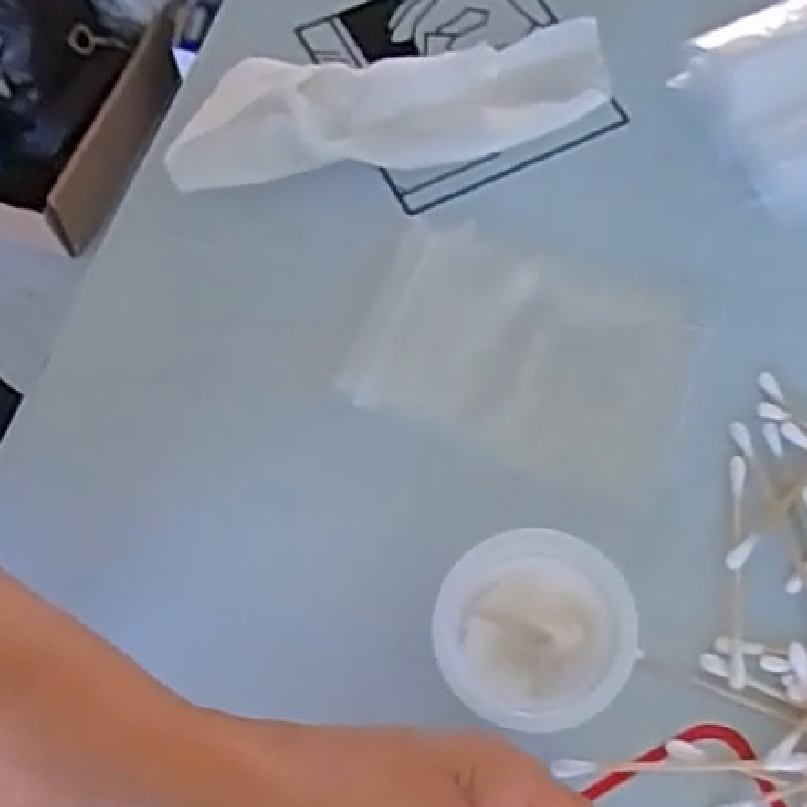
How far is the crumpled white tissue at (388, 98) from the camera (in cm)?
37.0
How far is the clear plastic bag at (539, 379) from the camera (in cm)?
34.6
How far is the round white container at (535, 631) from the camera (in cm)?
30.3
